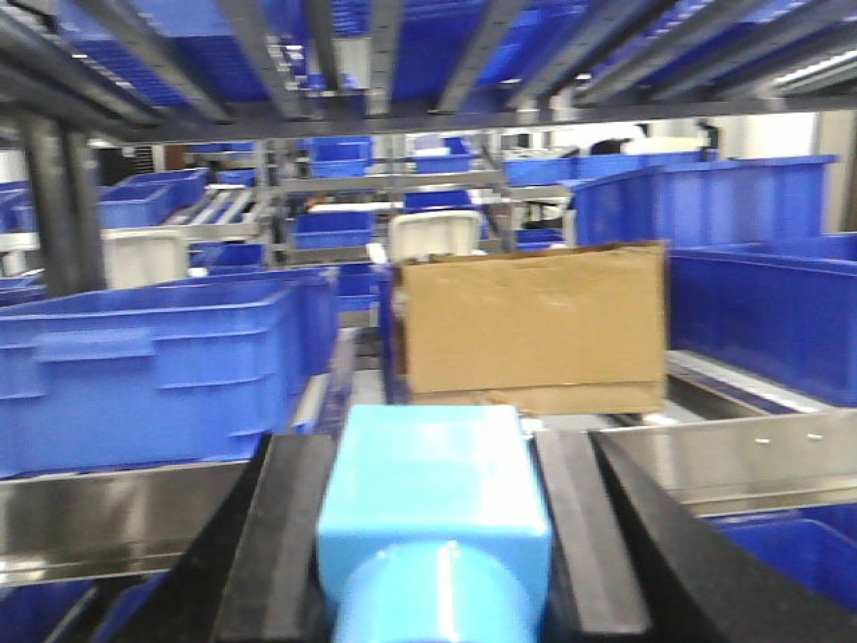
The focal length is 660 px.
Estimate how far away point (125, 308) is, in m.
0.985
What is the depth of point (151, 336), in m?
0.654
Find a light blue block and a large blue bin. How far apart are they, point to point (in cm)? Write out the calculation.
Light blue block: at (435, 523), depth ~ 8.6 cm
Large blue bin: at (721, 201), depth ~ 102.5 cm
Difference across the image ~ 48.7 cm
Depth difference = 102.5 - 8.6 = 93.9 cm
Straight-line distance = sqrt(difference across the image**2 + depth difference**2) = sqrt(48.7**2 + 93.9**2) = 105.8 cm
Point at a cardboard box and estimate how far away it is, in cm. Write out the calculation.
Pixel: (555, 331)
Edges: (404, 331), (662, 327)
Size in pixels = sqrt((662 - 404)**2 + (331 - 327)**2) = 258 px
Physical size ~ 29.1 cm
Depth = focal length * physical size / size in pixels = 660 * 29.1 / 258 = 74.4 cm
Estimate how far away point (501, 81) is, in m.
1.345
